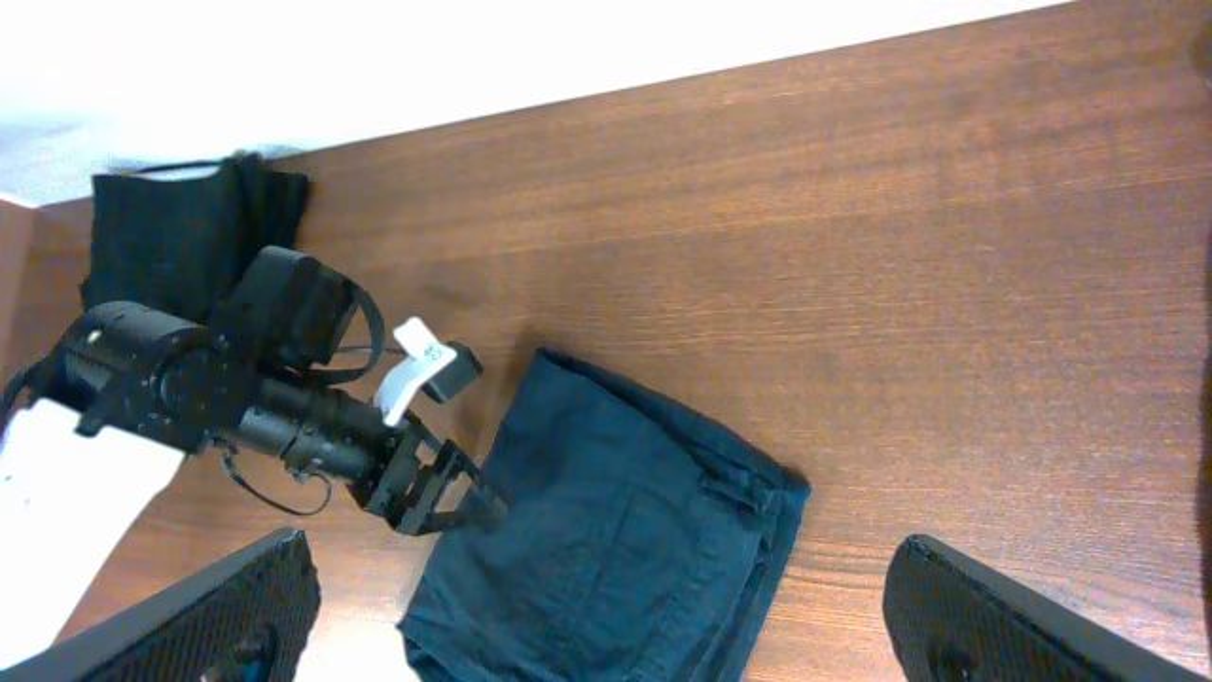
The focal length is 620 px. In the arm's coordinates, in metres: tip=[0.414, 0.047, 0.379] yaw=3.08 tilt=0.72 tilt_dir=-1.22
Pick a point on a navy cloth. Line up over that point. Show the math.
Navy cloth: at (612, 588)
Spot straight below the gripper: (779, 496)
Offset right in the picture ≈ -0.129 m
Offset up in the picture ≈ -0.071 m
Picture right, in the arm's axes = (cos(yaw), sin(yaw)) = (cos(3.08), sin(3.08)) = (-0.998, 0.062)
Picture up, in the arm's axes = (-sin(yaw), cos(yaw)) = (-0.062, -0.998)
Move = offset right · picture right + offset up · picture up = -0.129 · (-0.998, 0.062) + (-0.071) · (-0.062, -0.998) = (0.133, 0.063) m
Goal = tip + move = (0.414, 0.047) + (0.133, 0.063) = (0.547, 0.110) m
Distance to move = √(0.133² + 0.063²) = 0.147 m
Lined up before the move (within 0.02 m)? 0.147 ≥ 0.02, so no
